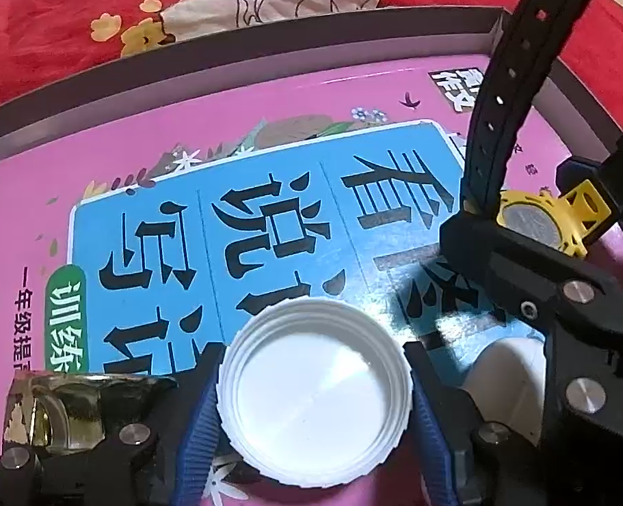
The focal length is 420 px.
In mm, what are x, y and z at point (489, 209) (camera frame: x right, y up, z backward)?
(46, 11, -102)

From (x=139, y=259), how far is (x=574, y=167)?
0.552ft

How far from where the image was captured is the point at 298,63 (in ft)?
0.626

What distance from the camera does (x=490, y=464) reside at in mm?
66

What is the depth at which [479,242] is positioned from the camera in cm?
10.4

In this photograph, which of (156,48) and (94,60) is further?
(94,60)

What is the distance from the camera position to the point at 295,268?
0.143 m

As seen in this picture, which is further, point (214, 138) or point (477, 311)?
point (214, 138)

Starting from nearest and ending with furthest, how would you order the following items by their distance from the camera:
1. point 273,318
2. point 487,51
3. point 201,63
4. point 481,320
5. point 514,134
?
point 514,134 < point 273,318 < point 481,320 < point 201,63 < point 487,51

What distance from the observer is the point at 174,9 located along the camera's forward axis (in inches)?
8.27

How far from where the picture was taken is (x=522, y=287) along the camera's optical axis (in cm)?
8.8

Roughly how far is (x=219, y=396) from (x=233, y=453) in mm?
27

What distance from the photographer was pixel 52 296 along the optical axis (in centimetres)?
14.1

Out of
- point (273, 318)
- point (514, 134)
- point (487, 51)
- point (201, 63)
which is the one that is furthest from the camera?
point (487, 51)

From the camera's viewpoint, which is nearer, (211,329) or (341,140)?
(211,329)

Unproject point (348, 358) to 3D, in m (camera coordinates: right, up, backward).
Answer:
(0.010, -0.029, -0.110)

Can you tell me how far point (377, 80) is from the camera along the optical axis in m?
0.192

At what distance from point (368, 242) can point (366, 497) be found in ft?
0.281

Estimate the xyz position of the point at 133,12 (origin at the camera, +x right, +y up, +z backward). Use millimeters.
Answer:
(-121, 162, -231)

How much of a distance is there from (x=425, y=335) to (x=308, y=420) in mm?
50

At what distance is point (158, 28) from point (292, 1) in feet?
0.267

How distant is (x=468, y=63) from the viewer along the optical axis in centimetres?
19.9
